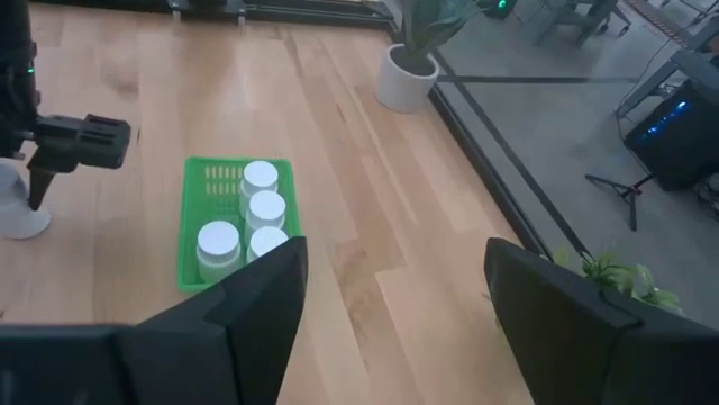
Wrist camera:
Checking: how far is pixel (215,41) from my camera right now?
1: 614 mm
2: 274 mm
3: 918 mm
4: 410 mm
Answer:
1
Which is the more faraway one, pixel (270,63) or pixel (586,383)?
1: pixel (586,383)
2: pixel (270,63)
Answer:
2
camera to pixel (495,291) distance pls
1: 50 mm
2: 25 mm
3: 98 mm
4: 13 mm
Answer:
3
How far from the camera would you say pixel (316,155) is?
1: 527 mm
2: 850 mm
3: 1372 mm
4: 326 mm
Answer:
1
Is it the case that pixel (681,387) lies farther from the camera than pixel (301,133)?
1: No
2: Yes
Answer:
1
Taking depth into account, what's the distance between pixel (270,63) and pixel (681,387)?
1: 927 mm
2: 657 mm
Answer:
2
What's the spatial distance between pixel (215,41) and pixel (586,383)?
1: 489 mm
2: 690 mm
Answer:
2
distance from pixel (301,133) to pixel (316,155)?
1: 84 mm
2: 152 mm
3: 25 mm
4: 46 mm
Answer:
4
